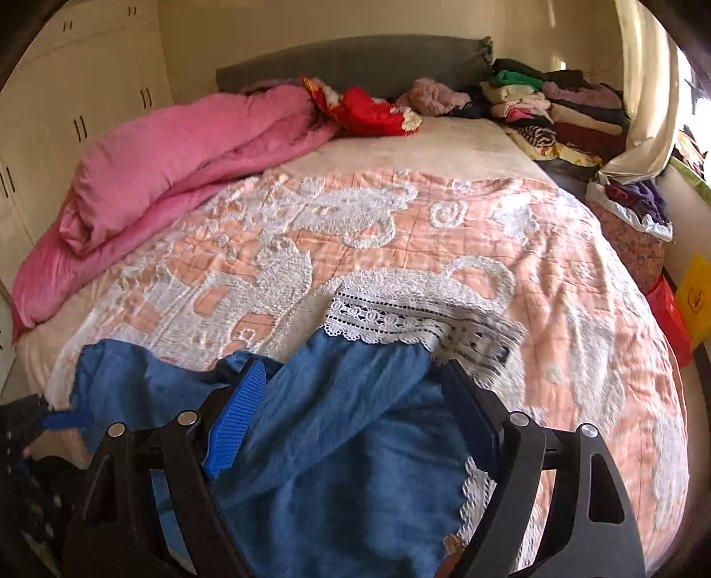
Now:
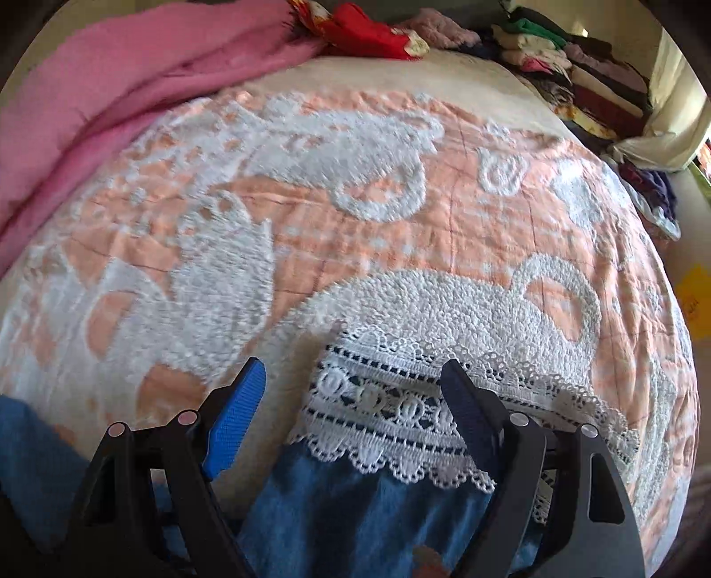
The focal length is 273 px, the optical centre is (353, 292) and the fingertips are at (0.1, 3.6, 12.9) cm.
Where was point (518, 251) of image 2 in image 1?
[449, 256]
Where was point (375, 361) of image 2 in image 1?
[356, 297]
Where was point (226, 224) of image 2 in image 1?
[285, 254]
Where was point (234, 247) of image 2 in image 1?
[291, 264]
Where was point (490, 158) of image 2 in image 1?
[436, 206]
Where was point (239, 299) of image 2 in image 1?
[295, 284]
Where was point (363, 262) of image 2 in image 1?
[356, 266]
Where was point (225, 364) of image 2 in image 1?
[287, 308]
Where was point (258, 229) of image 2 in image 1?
[303, 256]
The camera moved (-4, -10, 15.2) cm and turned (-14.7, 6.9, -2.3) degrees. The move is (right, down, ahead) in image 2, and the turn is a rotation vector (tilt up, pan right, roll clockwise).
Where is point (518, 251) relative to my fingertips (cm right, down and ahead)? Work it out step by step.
Same point in image 1: (449, 256)
Lens distortion: too large to triangulate
Estimated depth ≈ 18.6 cm
Right of the camera ≈ 13.1 cm
Down from the camera ≈ -3.2 cm
Offset = (right, down, depth) − fingertips = (13.1, -3.2, 18.6) − (0.1, 3.6, 12.9) = (13.0, -6.8, 5.7) cm
Between the fingers? no
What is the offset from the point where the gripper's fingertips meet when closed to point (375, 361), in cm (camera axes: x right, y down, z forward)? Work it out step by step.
Same point in image 1: (356, 297)
Lens distortion: small
Corrected for the turn = (356, 297) rotated by (14.7, -6.9, 2.3) degrees = (324, 225)
Parallax in y = 225 − 361 = -136 px
Pixels from centre = 225 − 292 = -67 px
Depth = (focal length × move down − pixels from centre × move ahead) / parallax = (273 × (-10) − (-67) × 15.2) / (-136) = (-2730 − (-1018.4)) / (-136) = -1711.6 / (-136) = 12.6 cm
Right of the camera = (x − centre x) × depth / focal length = (375 − 353) × 12.6 / 273 = 1.0 cm
Down from the camera = (y − centre y) × depth / focal length = (361 − 292) × 12.6 / 273 = 3.2 cm
Offset = (right, down, depth) − fingertips = (1.0, 3.2, 12.6) − (0.1, 3.6, 12.9) = (0.9, -0.4, -0.3) cm
Between the fingers? yes
